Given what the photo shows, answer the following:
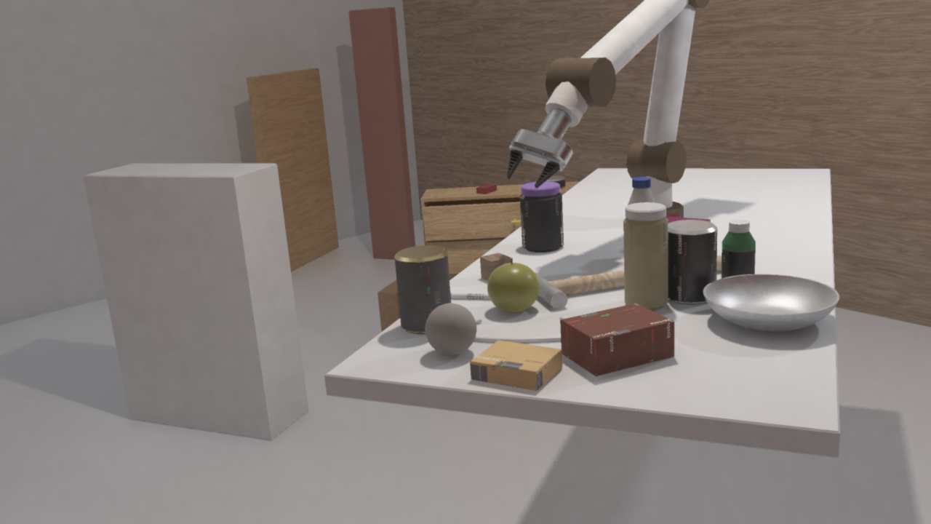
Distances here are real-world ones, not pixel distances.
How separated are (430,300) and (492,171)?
3.769m

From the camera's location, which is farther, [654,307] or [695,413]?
[654,307]

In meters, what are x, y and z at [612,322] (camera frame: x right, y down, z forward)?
(0.180, 0.074, 1.027)

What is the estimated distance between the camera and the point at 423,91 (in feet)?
16.988

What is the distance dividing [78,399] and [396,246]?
6.337 ft

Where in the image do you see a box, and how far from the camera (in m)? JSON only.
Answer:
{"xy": [516, 364], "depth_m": 0.979}

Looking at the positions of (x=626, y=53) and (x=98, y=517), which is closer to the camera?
(x=626, y=53)

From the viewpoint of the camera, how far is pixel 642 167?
163.1 cm

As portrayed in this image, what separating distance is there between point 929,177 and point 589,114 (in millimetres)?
1631

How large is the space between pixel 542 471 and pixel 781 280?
1.324 metres

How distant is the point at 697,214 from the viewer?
1730 mm

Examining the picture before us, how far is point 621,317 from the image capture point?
3.419 feet

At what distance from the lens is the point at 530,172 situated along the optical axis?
4.627 metres

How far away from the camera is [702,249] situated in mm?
1180

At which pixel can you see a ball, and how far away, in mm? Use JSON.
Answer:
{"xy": [451, 329], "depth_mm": 1049}

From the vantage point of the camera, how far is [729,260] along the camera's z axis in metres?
1.250

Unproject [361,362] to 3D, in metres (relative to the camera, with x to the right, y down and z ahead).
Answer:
(-0.134, 0.130, 1.080)

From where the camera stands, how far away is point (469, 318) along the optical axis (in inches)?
41.89

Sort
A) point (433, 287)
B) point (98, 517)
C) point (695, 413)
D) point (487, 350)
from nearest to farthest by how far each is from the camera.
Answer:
point (695, 413), point (487, 350), point (433, 287), point (98, 517)
